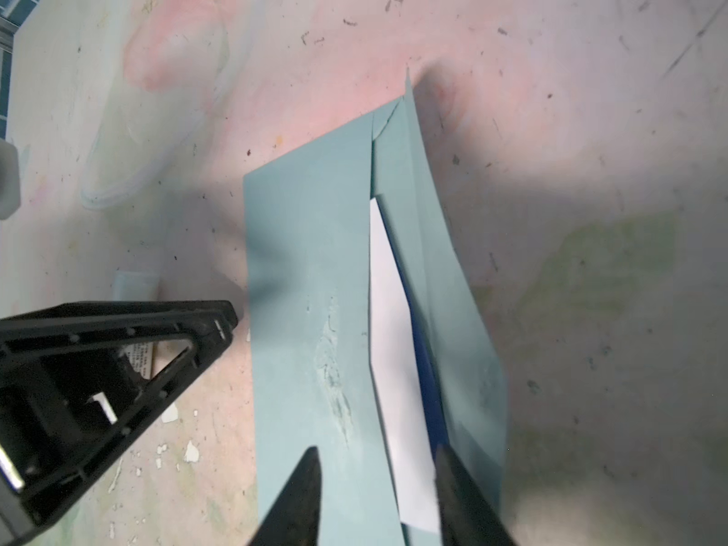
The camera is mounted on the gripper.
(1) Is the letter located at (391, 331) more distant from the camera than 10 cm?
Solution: yes
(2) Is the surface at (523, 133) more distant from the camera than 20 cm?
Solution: no
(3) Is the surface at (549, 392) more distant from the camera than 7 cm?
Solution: yes
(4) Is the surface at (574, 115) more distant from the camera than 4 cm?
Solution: yes
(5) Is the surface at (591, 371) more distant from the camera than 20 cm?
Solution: no
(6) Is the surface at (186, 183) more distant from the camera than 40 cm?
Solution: no
